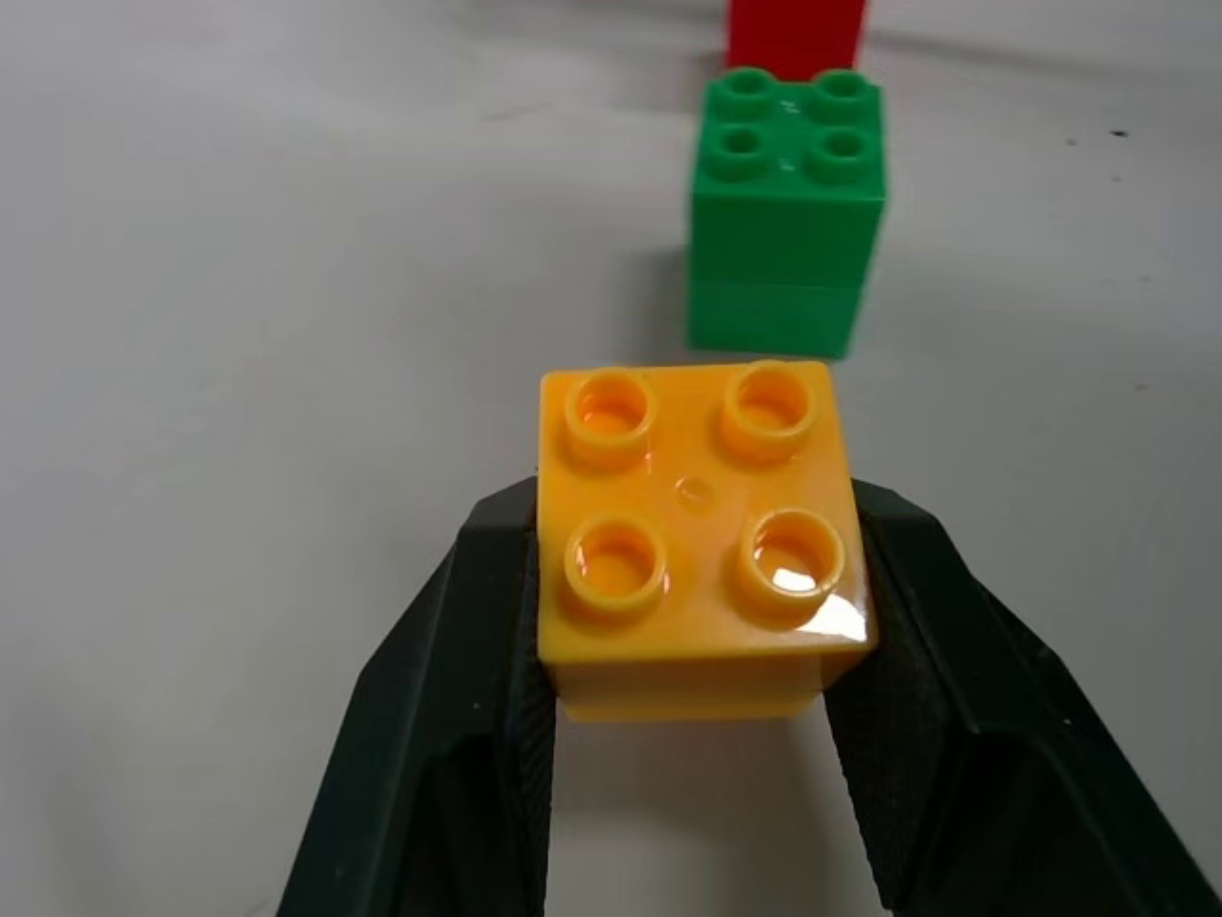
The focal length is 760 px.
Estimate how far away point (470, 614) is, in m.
0.070
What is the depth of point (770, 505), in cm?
7.8
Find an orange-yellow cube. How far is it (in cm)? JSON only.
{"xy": [701, 564], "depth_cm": 7.6}
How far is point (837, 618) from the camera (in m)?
0.073
